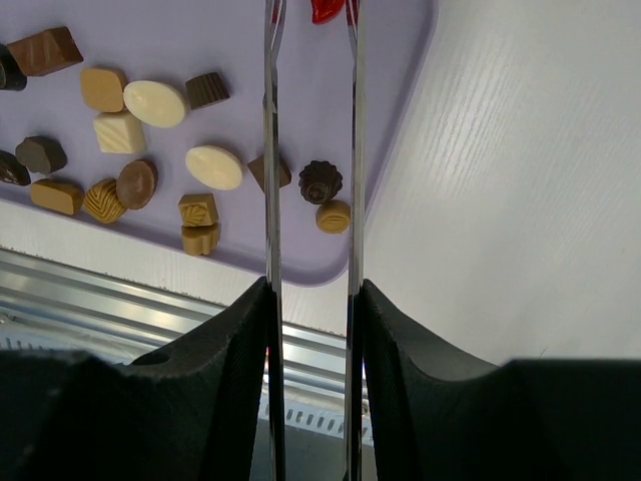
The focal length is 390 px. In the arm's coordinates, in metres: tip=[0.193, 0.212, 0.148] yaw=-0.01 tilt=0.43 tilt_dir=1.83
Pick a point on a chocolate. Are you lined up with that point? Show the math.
Chocolate: pixel (322, 180)
Going straight down, the gripper lands at: (341, 183)
Gap right in the picture: about -0.013 m
Gap up in the picture: about 0.004 m
Picture right, in the arm's axes = (cos(yaw), sin(yaw)) = (cos(-0.01), sin(-0.01)) = (1.000, -0.010)
Picture up, in the arm's axes = (-sin(yaw), cos(yaw)) = (0.010, 1.000)
Move = gap right * picture right + gap up * picture up = -0.013 * (1.000, -0.010) + 0.004 * (0.010, 1.000) = (-0.013, 0.004) m
Goal = tip + move = (0.193, 0.212) + (-0.013, 0.004) = (0.180, 0.216) m
Distance to move = sqrt((-0.013)^2 + 0.004^2) = 0.014 m
Lined up (within 0.02 m)? 0.014 < 0.02, so yes
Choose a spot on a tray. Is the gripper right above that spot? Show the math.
Tray: pixel (170, 42)
Going straight down, the gripper lands at: (341, 183)
Gap right in the picture: about -0.107 m
Gap up in the picture: about 0.085 m
Picture right, in the arm's axes = (cos(yaw), sin(yaw)) = (cos(-0.01), sin(-0.01)) = (1.000, -0.010)
Picture up, in the arm's axes = (-sin(yaw), cos(yaw)) = (0.010, 1.000)
Move = gap right * picture right + gap up * picture up = -0.107 * (1.000, -0.010) + 0.085 * (0.010, 1.000) = (-0.106, 0.086) m
Goal = tip + move = (0.193, 0.212) + (-0.106, 0.086) = (0.087, 0.298) m
Distance to move = sqrt((-0.106)^2 + 0.086^2) = 0.136 m
Lined up (within 0.02 m)? 0.136 >= 0.02, so no
